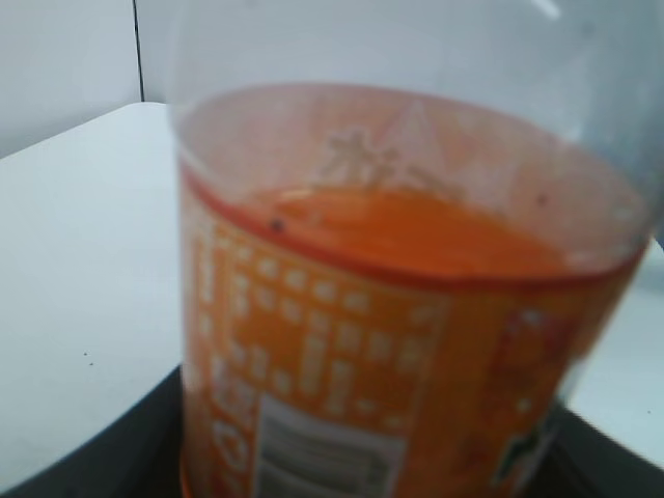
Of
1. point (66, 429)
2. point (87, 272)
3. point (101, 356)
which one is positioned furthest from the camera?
point (87, 272)

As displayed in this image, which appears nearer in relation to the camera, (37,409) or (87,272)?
(37,409)

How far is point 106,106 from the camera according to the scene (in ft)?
2.172

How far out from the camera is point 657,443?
0.243 meters

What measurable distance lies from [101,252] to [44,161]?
0.622 ft

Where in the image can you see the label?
(354, 372)

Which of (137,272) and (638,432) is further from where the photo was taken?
(137,272)

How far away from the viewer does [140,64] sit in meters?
0.710

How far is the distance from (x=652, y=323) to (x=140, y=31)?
669mm

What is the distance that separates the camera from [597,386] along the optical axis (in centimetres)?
27.6

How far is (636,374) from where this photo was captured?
11.33 inches

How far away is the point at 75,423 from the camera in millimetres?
224

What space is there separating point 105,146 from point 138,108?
150mm

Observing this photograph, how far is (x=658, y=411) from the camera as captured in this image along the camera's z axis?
262 millimetres

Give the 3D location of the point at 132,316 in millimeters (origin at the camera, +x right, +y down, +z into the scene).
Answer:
(-115, 49, 294)

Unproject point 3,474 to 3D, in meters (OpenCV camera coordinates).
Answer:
(-0.117, 0.086, 0.182)

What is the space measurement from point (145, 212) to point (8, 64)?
25.0 centimetres

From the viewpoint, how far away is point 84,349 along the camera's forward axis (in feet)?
0.877
